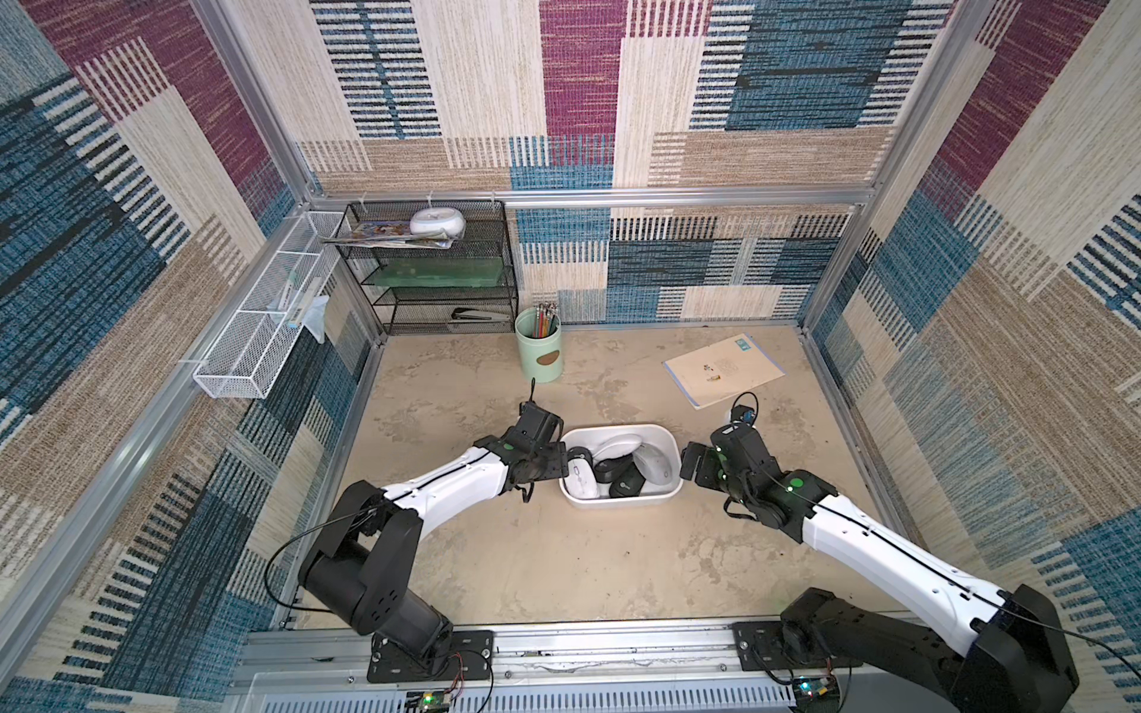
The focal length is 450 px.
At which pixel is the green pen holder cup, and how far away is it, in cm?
(539, 333), 103.3 cm
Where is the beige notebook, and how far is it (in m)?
(709, 375), 1.122 m
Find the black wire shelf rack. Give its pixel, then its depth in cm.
(435, 267), 109.6 cm
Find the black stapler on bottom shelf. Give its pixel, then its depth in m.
(460, 314), 1.117 m
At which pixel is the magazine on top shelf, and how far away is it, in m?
(366, 233), 0.929 m
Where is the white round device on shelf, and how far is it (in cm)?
(432, 221), 91.2 cm
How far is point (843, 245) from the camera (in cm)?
104.2
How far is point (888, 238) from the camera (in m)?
0.947
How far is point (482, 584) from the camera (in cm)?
82.1
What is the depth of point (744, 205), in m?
1.006
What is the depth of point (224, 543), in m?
0.728
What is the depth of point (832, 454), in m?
0.992
